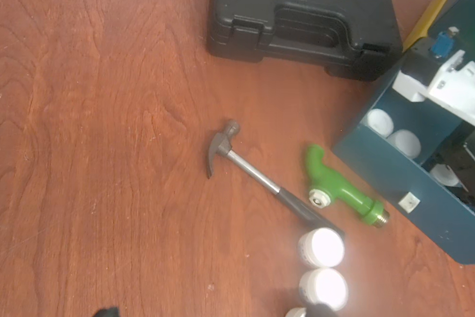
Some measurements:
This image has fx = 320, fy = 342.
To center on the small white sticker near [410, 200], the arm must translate right.
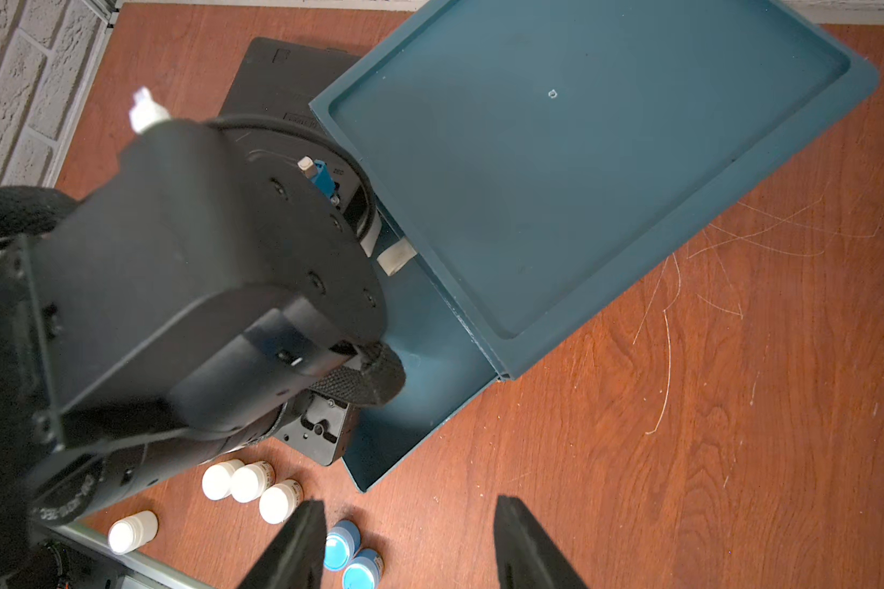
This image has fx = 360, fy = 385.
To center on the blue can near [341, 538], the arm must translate left.
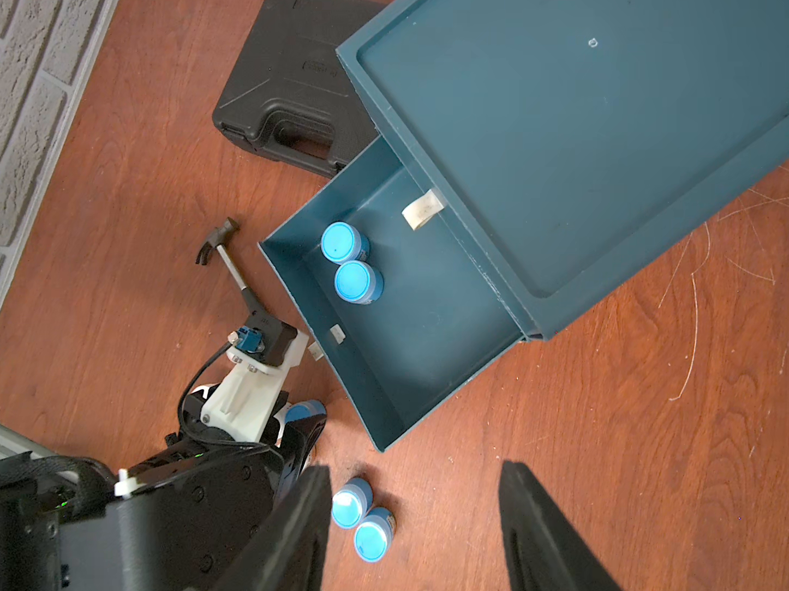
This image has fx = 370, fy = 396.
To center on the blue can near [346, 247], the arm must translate left.
